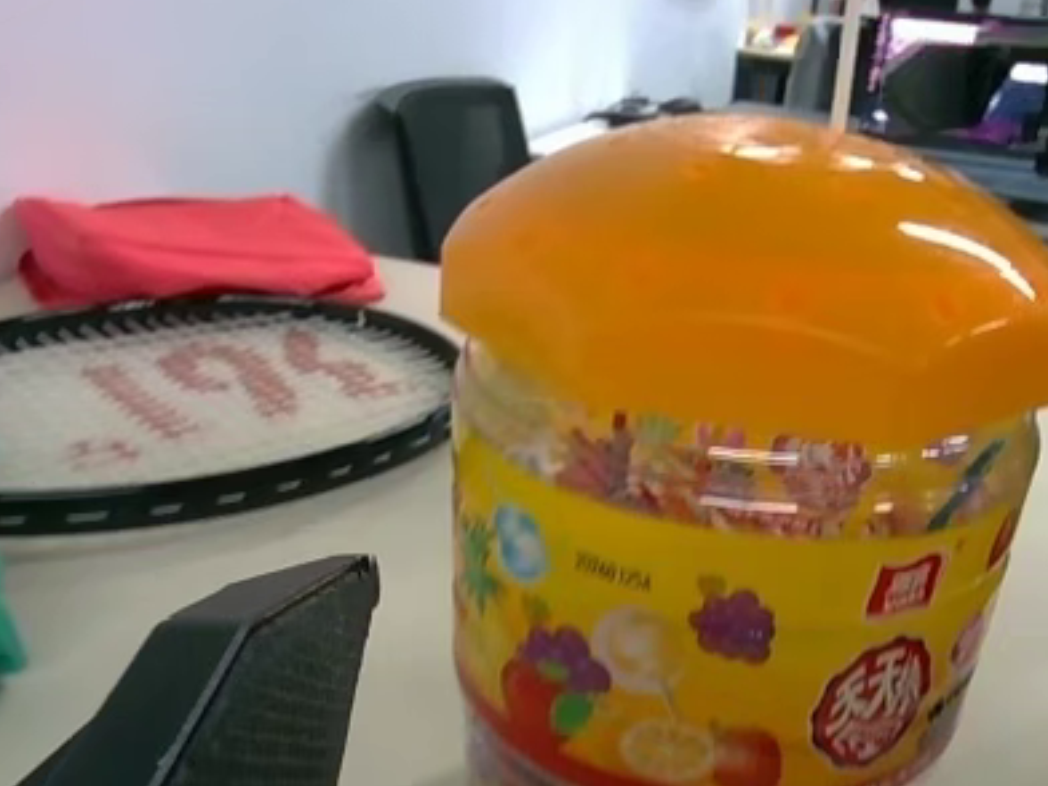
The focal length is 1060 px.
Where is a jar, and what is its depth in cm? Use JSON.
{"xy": [752, 581], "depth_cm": 18.4}
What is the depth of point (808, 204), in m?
0.18
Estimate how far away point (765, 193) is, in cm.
18.1
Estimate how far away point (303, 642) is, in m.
0.08
